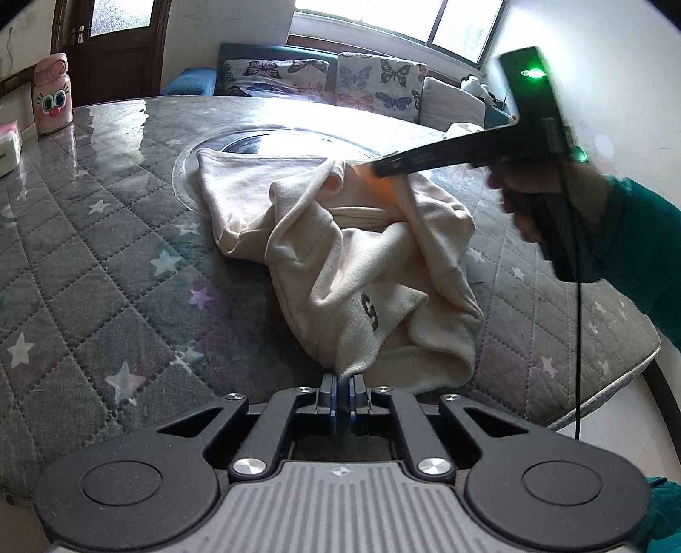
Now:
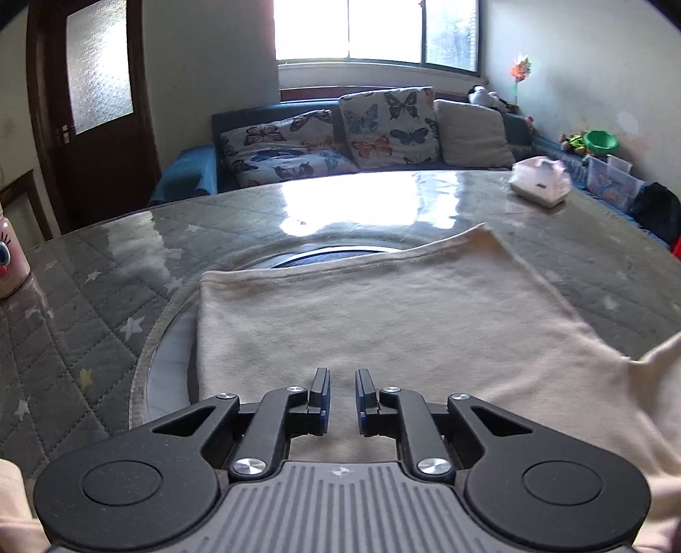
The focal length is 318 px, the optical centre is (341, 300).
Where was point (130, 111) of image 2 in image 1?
[147, 24]
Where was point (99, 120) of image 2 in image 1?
[115, 27]
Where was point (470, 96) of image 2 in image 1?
[462, 82]
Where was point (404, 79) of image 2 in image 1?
[406, 52]
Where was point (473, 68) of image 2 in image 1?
[476, 60]
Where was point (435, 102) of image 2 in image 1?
[426, 79]
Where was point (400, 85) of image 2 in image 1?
[399, 56]
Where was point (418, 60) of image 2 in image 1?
[425, 39]
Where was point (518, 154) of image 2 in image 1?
hidden
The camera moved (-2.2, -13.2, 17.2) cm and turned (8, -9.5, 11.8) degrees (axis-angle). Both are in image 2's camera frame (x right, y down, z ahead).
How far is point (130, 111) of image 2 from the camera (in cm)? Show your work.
Same point in image 1: (147, 24)
Lens distortion: too large to triangulate
Depth: about 143.5 cm
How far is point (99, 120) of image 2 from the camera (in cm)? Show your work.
Same point in image 1: (115, 27)
Lens distortion: too large to triangulate
Depth: about 139.2 cm
